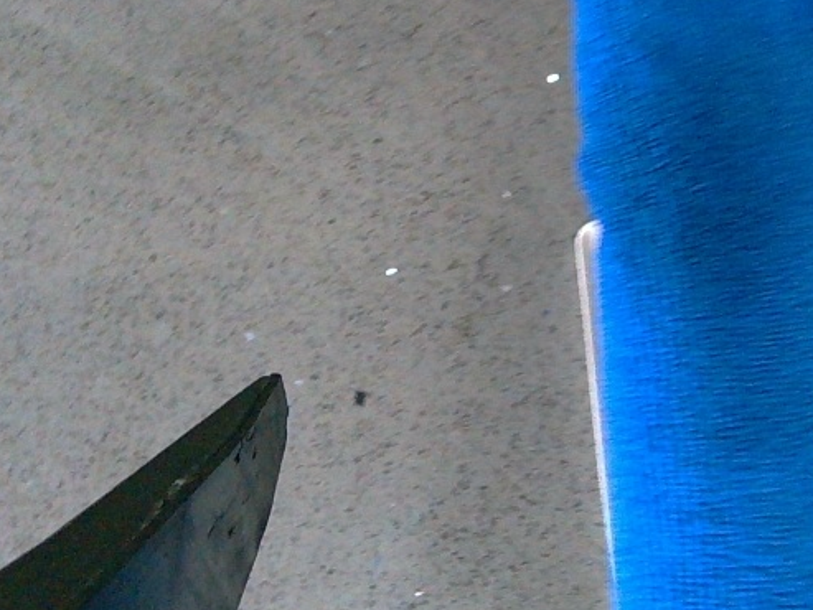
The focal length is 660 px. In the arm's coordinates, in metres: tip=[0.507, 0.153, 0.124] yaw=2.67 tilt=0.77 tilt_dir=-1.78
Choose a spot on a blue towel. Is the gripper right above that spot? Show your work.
Blue towel: pixel (751, 297)
Where the gripper would land: (608, 407)
Offset right in the image ≈ 0.044 m
Offset up in the image ≈ 0.029 m
Image right, in the arm's axes = (cos(yaw), sin(yaw)) = (cos(2.67), sin(2.67)) = (-0.891, 0.454)
Image up, in the arm's axes = (-sin(yaw), cos(yaw)) = (-0.454, -0.891)
Move = offset right * image right + offset up * image up = 0.044 * (-0.891, 0.454) + 0.029 * (-0.454, -0.891) = (-0.052, -0.006) m
Goal = tip + move = (0.507, 0.153) + (-0.052, -0.006) = (0.455, 0.147) m
Length of the move = sqrt((-0.052)^2 + (-0.006)^2) = 0.052 m
Lined up (within 0.02 m)? 0.052 >= 0.02, so no
